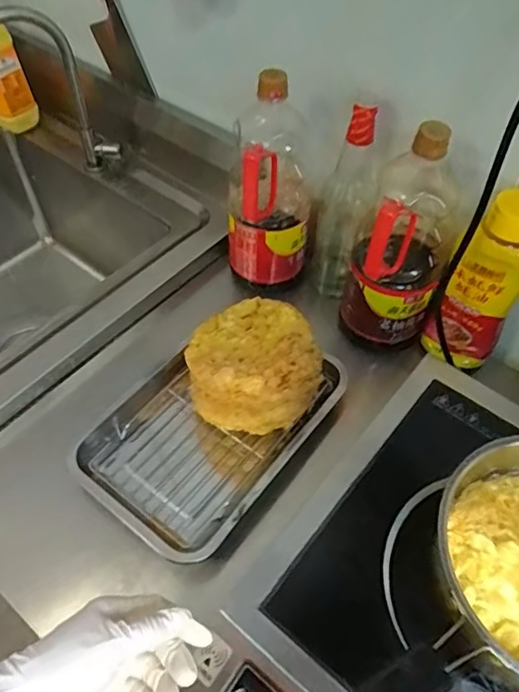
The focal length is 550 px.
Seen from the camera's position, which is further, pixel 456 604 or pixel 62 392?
pixel 62 392

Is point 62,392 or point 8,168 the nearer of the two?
point 62,392

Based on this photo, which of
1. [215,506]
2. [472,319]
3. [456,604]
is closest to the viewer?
[456,604]

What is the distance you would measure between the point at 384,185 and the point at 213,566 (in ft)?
1.55

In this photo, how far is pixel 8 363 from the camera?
714 millimetres

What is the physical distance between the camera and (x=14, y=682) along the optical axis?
320 mm

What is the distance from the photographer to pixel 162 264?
819 millimetres

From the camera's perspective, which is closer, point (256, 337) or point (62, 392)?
point (256, 337)

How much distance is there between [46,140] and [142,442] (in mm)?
734

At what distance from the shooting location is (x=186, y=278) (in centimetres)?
84.1

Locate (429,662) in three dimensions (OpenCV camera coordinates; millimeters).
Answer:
(107, 199, 349)

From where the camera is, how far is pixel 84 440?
63.8 centimetres

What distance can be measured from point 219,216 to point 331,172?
0.751ft

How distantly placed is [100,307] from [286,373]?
324 millimetres

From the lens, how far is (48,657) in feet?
1.09

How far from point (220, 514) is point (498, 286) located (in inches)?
15.89

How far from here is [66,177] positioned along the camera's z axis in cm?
117.2

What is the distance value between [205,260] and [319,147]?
251 millimetres

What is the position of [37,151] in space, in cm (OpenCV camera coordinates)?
(-44.9, -39.2, 111.6)

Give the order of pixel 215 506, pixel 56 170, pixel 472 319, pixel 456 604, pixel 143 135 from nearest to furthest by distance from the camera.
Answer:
pixel 456 604 < pixel 215 506 < pixel 472 319 < pixel 143 135 < pixel 56 170

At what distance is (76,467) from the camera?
60.6 cm

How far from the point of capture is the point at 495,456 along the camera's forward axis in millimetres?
470

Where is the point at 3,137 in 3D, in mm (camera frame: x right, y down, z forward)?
(-503, -410, 1088)
